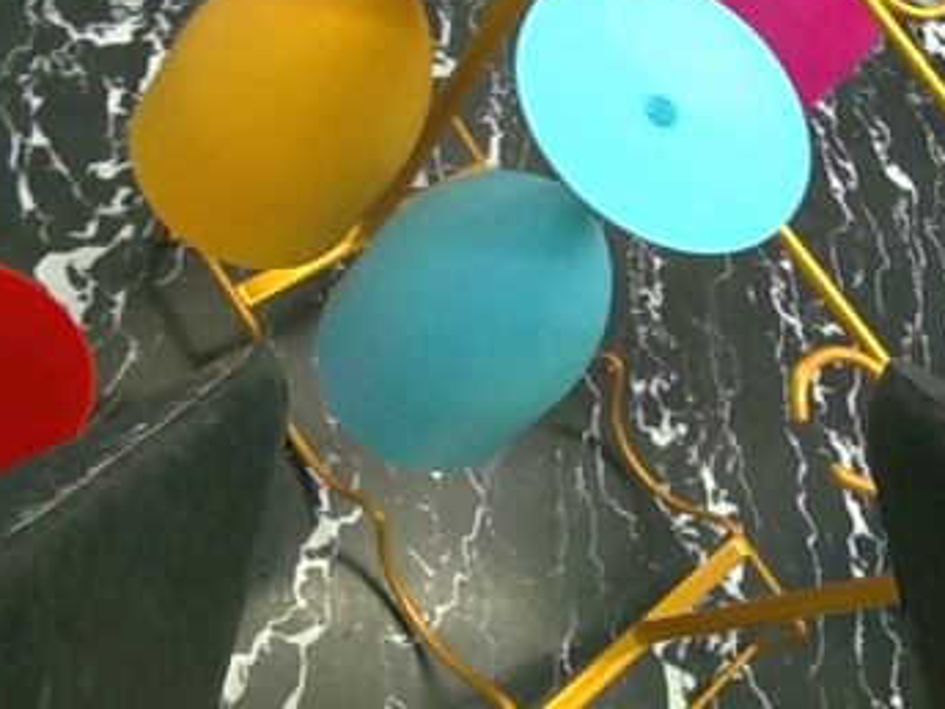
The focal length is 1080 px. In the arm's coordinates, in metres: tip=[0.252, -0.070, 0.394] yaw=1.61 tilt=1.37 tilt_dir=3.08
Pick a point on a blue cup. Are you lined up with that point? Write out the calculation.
Blue cup: pixel (460, 328)
Where the gripper would land if it went straight down: (170, 643)
Error right in the picture ≈ 0.031 m
Error up in the picture ≈ 0.061 m
Picture right, in the arm's axes = (cos(yaw), sin(yaw)) = (cos(1.61), sin(1.61)) = (-0.039, 0.999)
Picture up, in the arm's axes = (-sin(yaw), cos(yaw)) = (-0.999, -0.039)
Move = error right × picture right + error up × picture up = 0.031 × (-0.039, 0.999) + 0.061 × (-0.999, -0.039) = (-0.062, 0.029) m
Target = tip + move = (0.252, -0.070) + (-0.062, 0.029) = (0.190, -0.041) m
Length of the move = √((-0.062)² + 0.029²) = 0.068 m
Lined up (within 0.02 m)? 0.068 ≥ 0.02, so no
